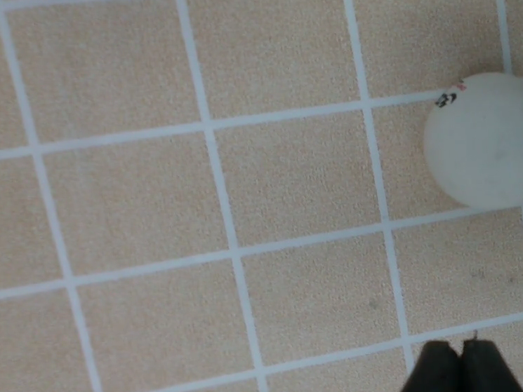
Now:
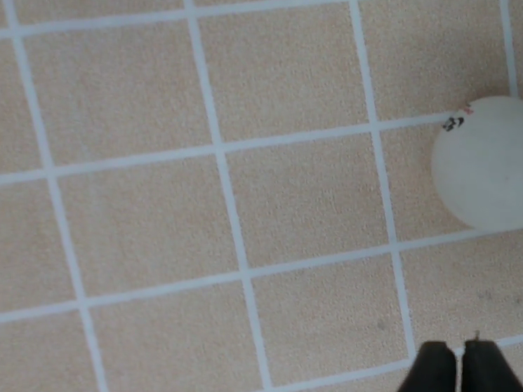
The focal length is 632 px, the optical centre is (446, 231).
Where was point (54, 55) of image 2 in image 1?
[38, 29]
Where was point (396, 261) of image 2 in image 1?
[389, 240]
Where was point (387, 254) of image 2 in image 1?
[380, 232]
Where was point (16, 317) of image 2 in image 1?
[3, 296]
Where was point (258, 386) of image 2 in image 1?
[249, 365]
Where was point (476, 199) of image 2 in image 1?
[468, 176]
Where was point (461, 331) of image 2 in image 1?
[454, 310]
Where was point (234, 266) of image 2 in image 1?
[224, 245]
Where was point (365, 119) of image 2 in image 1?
[356, 96]
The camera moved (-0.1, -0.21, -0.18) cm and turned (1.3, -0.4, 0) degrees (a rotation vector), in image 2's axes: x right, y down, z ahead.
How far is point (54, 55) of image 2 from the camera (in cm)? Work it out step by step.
Match in image 1: (38, 29)
Lens distortion: small
Without the rotation = (38, 29) rotated by (-1.3, 0.4, 0) degrees = (47, 46)
Disparity in y = 46 - 55 = -9 px, too small to triangulate
Depth: about 17.9 cm
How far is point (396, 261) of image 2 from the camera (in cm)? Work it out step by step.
Match in image 1: (389, 240)
Lens distortion: small
Without the rotation = (389, 240) rotated by (-1.3, 0.4, 0) degrees = (393, 254)
Disparity in y = 254 - 261 = -7 px, too small to triangulate
Depth: about 20.6 cm
